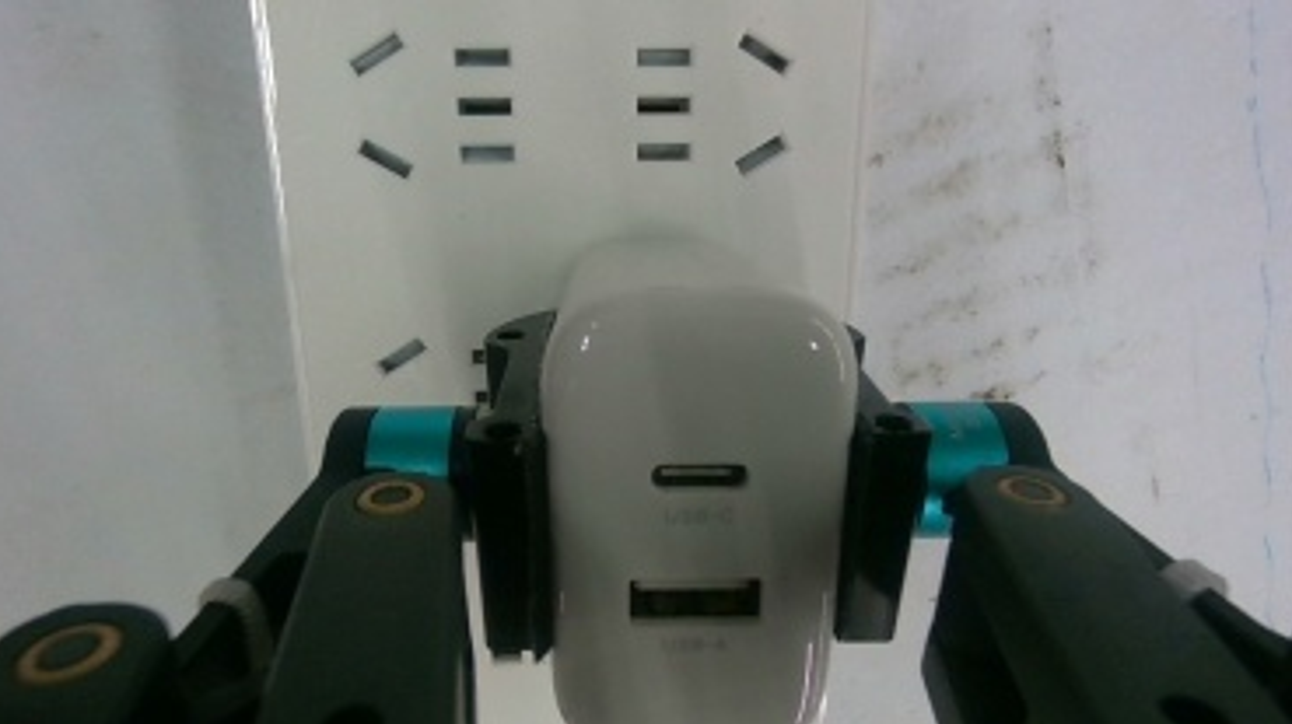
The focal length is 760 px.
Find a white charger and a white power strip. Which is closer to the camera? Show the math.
White charger: at (702, 362), depth ≈ 8.0 cm
White power strip: at (505, 131), depth ≈ 10.7 cm
Compare the depths: 8.0 < 10.7
Closer: white charger
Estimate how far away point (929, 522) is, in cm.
8.3
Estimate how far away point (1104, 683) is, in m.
0.052
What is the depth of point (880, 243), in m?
0.145
